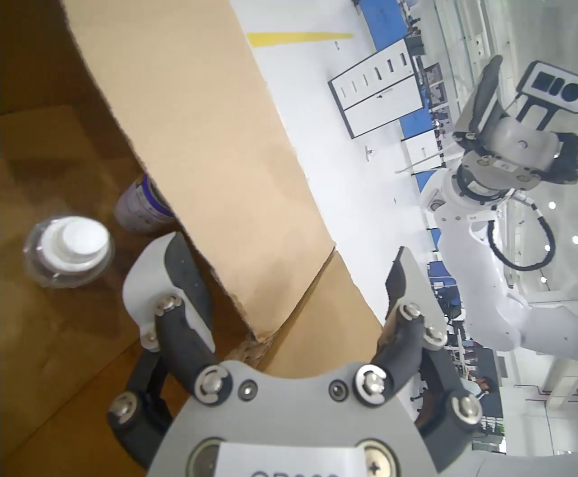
depth reading for pixel <474, 295>: 0.41 m
pixel <396, 9> camera distance: 4.00 m
camera range gap pixel <459, 25> over pixel <488, 174>: 4.78 m
measured distance pixel <421, 100> to pixel <342, 147>: 0.88 m
closest between pixel <421, 100> and pixel <495, 189>: pixel <495, 189>
distance from camera to pixel <342, 147>: 2.43 m
point-to-point distance pixel <459, 25>–pixel <495, 189>: 8.42 m
